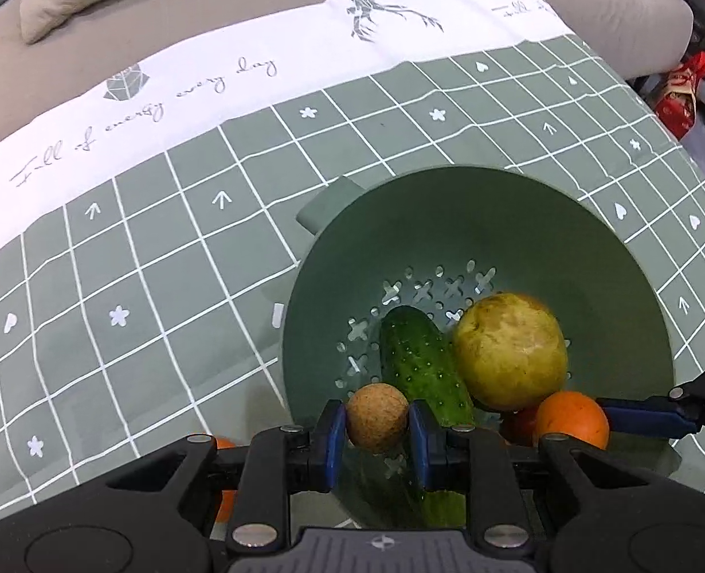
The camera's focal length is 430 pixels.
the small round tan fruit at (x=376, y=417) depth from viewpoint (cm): 14.6
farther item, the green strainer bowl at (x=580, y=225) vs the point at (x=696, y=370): point at (x=696, y=370)
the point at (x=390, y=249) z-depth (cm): 23.8
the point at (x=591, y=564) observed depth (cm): 4.3
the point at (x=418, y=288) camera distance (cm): 26.7
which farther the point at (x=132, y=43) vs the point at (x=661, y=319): point at (x=132, y=43)
